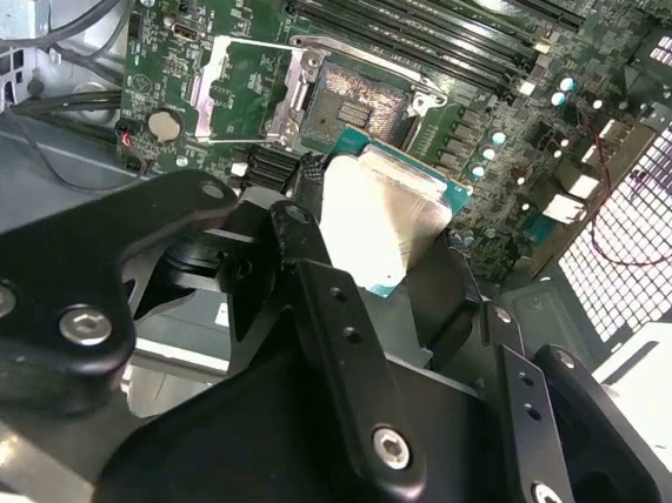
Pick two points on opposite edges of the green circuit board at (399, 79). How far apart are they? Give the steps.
Physical size: about 27.4 cm
Endpoints: (156, 0), (580, 138)
Apparent size = sqrt((580 - 156)^2 + (138 - 0)^2) = 446 px
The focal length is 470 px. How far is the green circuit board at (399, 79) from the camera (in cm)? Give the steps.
Depth = focal length * physical size / apparent size = 470 * 27.4 / 446 = 28.9 cm
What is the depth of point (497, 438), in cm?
7.8
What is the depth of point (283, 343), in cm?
8.7
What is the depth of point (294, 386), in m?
0.074
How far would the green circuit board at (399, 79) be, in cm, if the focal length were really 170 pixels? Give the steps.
Depth = focal length * physical size / apparent size = 170 * 27.4 / 446 = 10.4 cm
